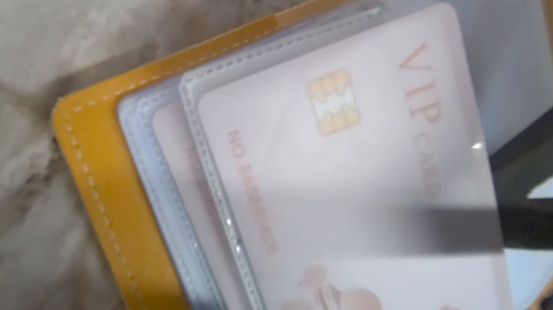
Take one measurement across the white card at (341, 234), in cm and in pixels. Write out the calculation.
Actual size ≈ 5.5 cm
Edge pixels: (248, 263), (492, 189)
Size in pixels = sqrt((492 - 248)^2 + (263 - 189)^2) = 255 px
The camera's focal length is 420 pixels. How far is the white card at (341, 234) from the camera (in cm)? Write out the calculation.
Distance from the camera = focal length * actual size / size in pixels = 420 * 5.5 / 255 = 9.1 cm
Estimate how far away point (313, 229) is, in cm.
8.7
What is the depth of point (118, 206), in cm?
8.9
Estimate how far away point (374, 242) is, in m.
0.089
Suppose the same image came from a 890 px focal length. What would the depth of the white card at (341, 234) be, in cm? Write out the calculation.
Distance from the camera = focal length * actual size / size in pixels = 890 * 5.5 / 255 = 19.2 cm
